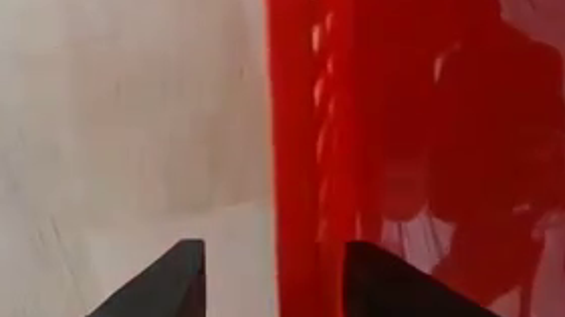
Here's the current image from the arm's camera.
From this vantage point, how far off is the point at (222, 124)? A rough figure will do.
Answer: 15 centimeters
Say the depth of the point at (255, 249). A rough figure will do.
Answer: 16 centimeters
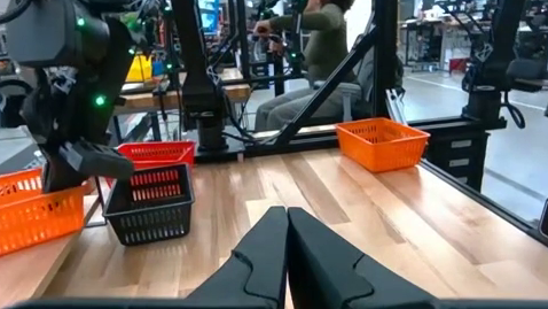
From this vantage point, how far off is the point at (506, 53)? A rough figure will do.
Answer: 78 centimeters
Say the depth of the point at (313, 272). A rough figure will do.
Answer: 7 centimeters
